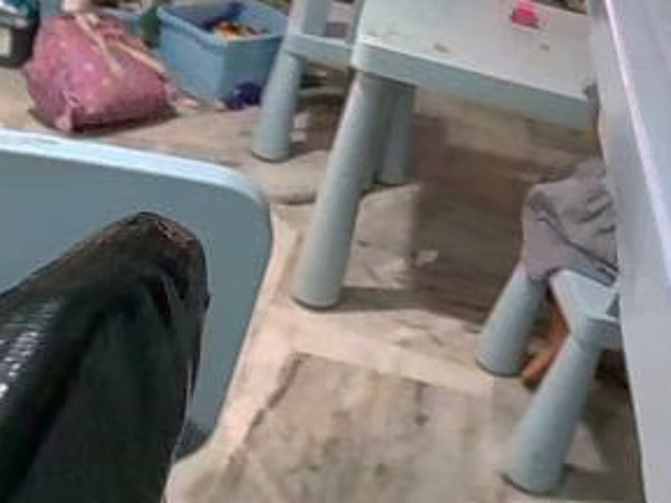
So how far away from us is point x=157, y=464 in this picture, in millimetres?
The depth is 92 mm.
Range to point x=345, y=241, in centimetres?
Estimated at 148.0 cm.
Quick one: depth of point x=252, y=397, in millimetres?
Depth: 1327 mm.
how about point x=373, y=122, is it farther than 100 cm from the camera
Yes
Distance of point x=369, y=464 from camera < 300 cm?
Yes
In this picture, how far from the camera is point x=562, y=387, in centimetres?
Point x=562, y=387 sits about 119.6 cm away.
